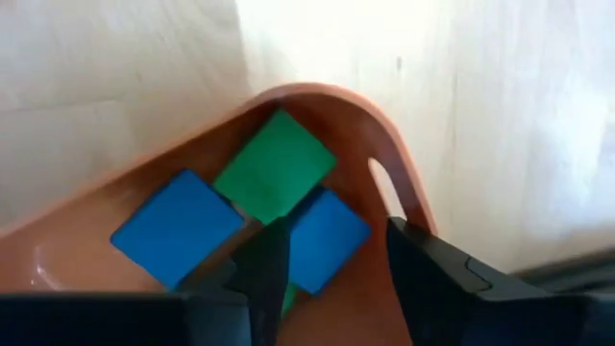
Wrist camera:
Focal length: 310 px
end-effector offset to the orange bin at x=61, y=256 (mm): left 112, down 20, forward 10
tool-frame up/down offset to the green block at x=282, y=162 (mm): up 19
the green block at x=282, y=162 depth (mm): 115
the green block at x=282, y=162 lateral offset from jaws (mm): left 20
